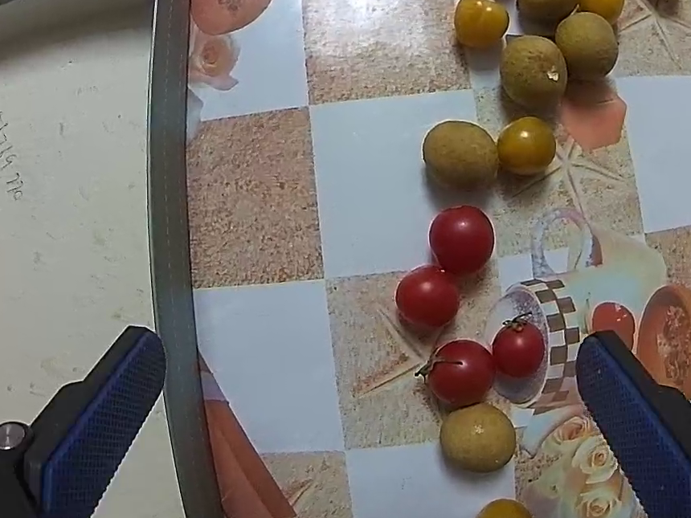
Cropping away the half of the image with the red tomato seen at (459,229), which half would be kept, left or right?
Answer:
left
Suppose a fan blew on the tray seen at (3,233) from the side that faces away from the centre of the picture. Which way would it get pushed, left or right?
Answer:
right
